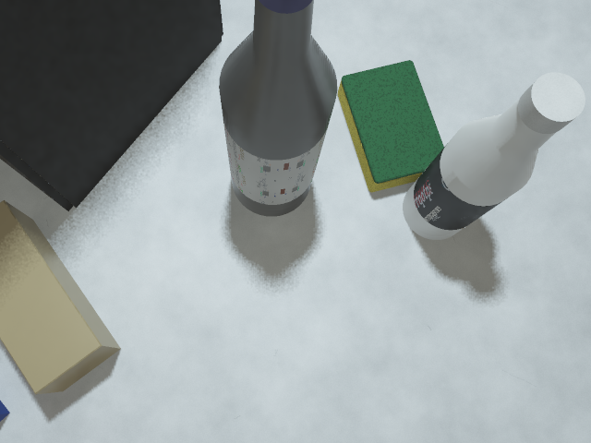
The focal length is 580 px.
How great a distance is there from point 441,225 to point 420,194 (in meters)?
0.033

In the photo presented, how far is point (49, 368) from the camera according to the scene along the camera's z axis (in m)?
0.430

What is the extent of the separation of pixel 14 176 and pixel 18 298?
146mm

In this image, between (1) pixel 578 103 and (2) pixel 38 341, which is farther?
(2) pixel 38 341

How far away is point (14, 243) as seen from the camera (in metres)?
0.452

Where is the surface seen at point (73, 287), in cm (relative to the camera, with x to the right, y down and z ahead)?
(-19.1, 5.7, 48.5)

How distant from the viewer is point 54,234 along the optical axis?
1.711 ft

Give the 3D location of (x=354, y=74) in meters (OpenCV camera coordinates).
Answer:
(0.055, -0.138, 0.544)

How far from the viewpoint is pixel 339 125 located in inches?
22.32

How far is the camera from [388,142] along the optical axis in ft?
1.736

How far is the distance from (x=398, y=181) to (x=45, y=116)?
0.307 meters

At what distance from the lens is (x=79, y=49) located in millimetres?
385

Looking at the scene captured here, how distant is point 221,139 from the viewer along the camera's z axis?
55.5cm

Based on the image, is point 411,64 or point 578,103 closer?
point 578,103

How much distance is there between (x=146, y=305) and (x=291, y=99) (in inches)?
10.41

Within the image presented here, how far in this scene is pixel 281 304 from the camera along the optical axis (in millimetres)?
520
